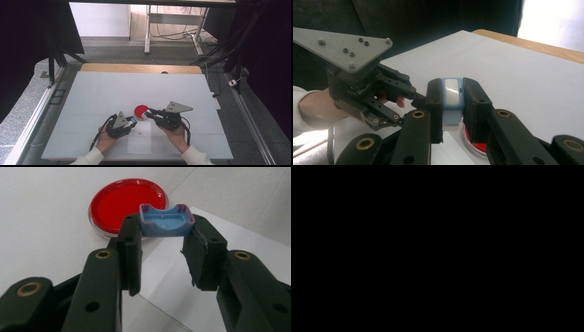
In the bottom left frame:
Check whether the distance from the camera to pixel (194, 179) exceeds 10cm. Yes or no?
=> Yes.
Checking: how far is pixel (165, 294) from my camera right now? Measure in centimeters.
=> About 13.6cm.
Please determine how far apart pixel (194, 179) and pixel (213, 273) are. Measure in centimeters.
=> approx 16.1cm
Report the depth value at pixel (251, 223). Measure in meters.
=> Approximately 0.164m.
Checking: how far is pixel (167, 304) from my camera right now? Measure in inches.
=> Maybe 5.2in.
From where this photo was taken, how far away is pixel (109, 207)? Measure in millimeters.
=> About 178mm.
